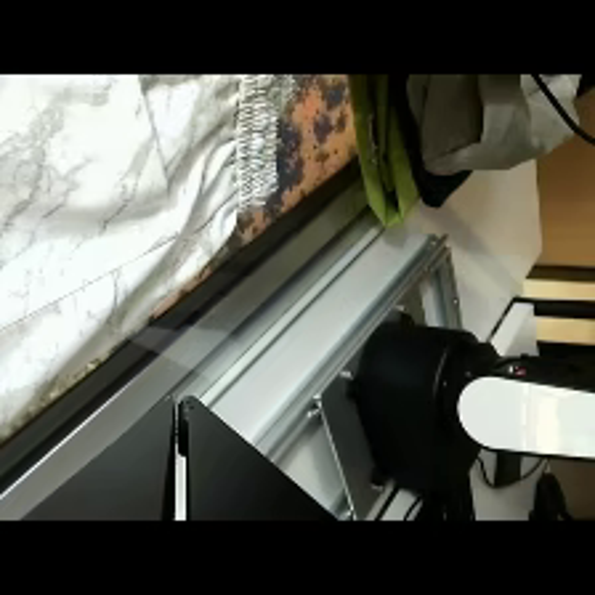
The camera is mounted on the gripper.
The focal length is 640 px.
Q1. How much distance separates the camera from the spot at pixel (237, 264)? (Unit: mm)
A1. 449

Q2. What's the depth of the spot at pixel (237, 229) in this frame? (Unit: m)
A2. 0.446

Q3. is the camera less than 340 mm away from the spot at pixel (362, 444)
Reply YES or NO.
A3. NO

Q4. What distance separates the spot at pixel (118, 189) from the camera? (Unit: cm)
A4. 36.4

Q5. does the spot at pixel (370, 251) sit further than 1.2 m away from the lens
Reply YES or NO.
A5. NO

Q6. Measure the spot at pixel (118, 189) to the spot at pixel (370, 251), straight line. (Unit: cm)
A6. 26.1

